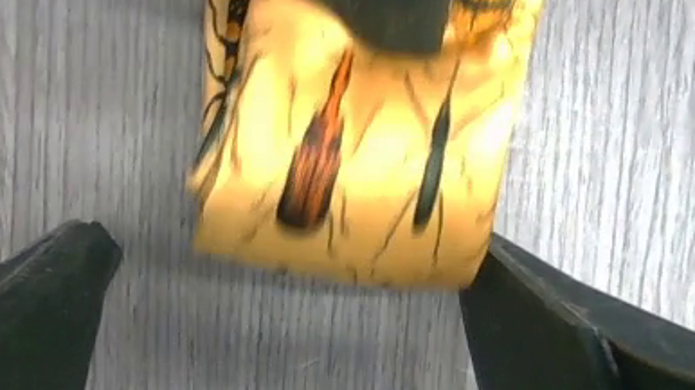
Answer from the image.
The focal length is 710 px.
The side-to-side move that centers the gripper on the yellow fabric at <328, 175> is 0.8 centimeters to the right.
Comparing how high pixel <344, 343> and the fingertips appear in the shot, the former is lower.
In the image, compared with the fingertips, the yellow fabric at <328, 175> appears higher.
